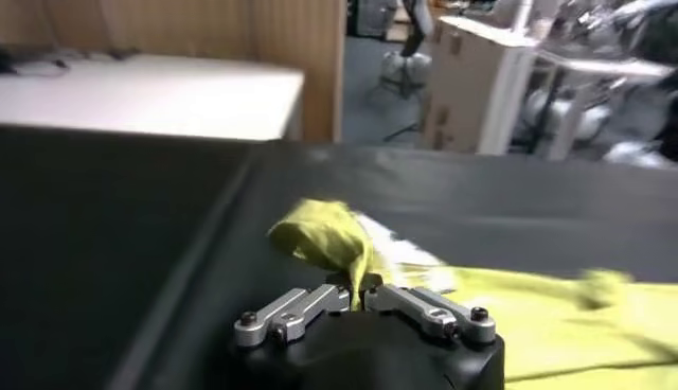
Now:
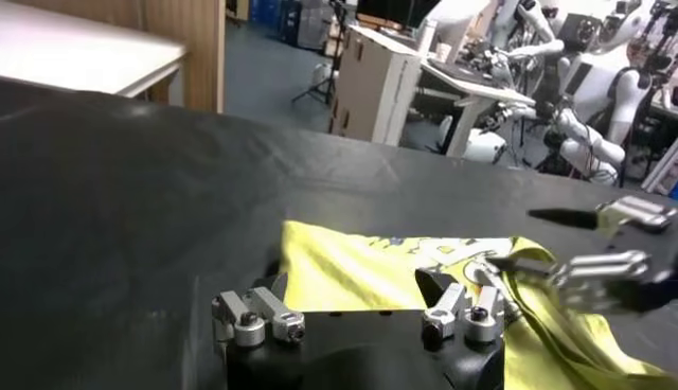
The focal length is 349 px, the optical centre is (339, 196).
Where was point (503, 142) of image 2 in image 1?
[609, 114]
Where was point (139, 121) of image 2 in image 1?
[323, 164]
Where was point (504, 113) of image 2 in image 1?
[615, 84]
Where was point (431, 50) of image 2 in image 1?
[525, 27]
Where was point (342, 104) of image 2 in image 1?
[438, 101]
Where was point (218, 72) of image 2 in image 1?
[336, 92]
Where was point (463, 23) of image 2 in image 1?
out of view
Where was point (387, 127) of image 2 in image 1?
[497, 124]
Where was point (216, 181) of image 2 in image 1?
[426, 227]
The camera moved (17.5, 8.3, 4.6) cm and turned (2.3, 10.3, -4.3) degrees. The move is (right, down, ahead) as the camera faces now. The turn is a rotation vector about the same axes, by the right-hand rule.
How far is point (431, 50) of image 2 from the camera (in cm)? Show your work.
In image 1: (525, 27)
Lens distortion: small
Without the rotation = (525, 27) rotated by (-2.3, -10.3, 4.3) degrees = (459, 67)
Shift in x = 459 - 431 = 28 px
Pixels from centre = 459 - 339 = 120 px
Depth = (focal length × move right - pixels from centre × move ahead) / shift = (349 × 17.5 - 120 × 4.6) / 28 = (6107.5 - 552) / 28 = 5555.5 / 28 = 198.4 cm
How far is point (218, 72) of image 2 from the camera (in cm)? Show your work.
In image 1: (336, 92)
Lens distortion: small
Without the rotation = (336, 92) rotated by (-2.3, -10.3, 4.3) degrees = (280, 103)
Shift in x = 280 - 218 = 62 px
Pixels from centre = 280 - 339 = -59 px
Depth = (focal length × move right - pixels from centre × move ahead) / shift = (349 × 17.5 - (-59) × 4.6) / 62 = (6107.5 - (-271.4)) / 62 = 6378.9 / 62 = 102.9 cm
